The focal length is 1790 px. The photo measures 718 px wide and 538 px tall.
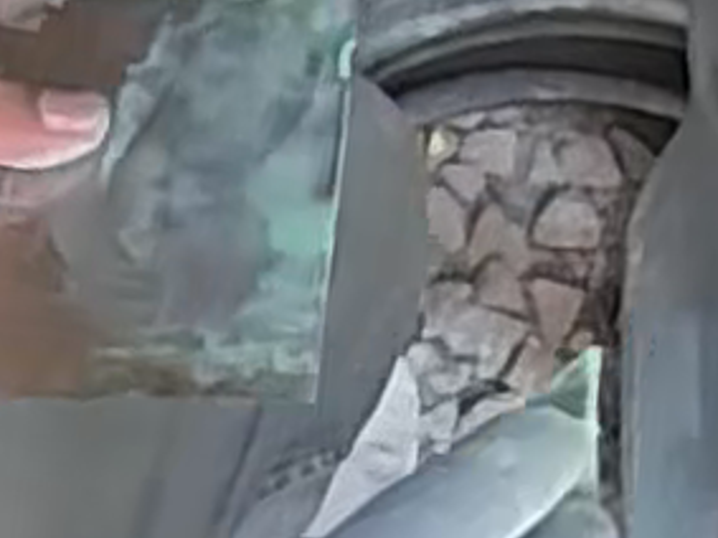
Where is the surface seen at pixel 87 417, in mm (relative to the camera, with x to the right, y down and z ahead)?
(-75, 41, 490)

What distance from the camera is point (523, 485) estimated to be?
363 mm

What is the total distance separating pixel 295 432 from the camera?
51.8cm

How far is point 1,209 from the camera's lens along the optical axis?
45.2 cm

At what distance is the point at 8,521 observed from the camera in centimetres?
48.4

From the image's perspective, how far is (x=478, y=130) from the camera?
856 millimetres

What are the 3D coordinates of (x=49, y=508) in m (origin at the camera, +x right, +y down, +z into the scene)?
(-0.085, 0.065, 0.486)

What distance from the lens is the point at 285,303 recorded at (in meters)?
0.422

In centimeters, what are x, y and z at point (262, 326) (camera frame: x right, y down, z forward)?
(-2.3, 1.3, 42.1)

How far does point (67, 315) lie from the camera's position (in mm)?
430

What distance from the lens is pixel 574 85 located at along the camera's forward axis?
82.7 centimetres

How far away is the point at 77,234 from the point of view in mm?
443
